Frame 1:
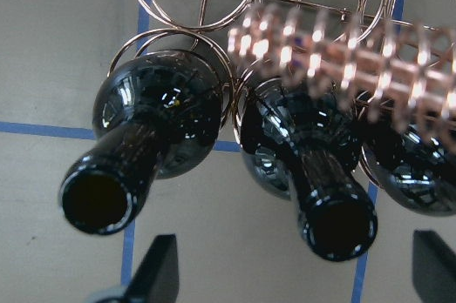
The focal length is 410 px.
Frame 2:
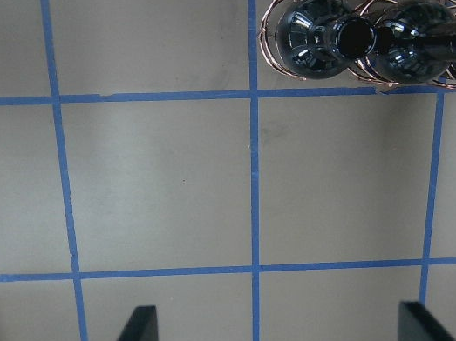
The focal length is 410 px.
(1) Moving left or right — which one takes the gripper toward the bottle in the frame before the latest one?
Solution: Left
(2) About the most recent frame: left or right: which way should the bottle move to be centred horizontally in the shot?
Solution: Left
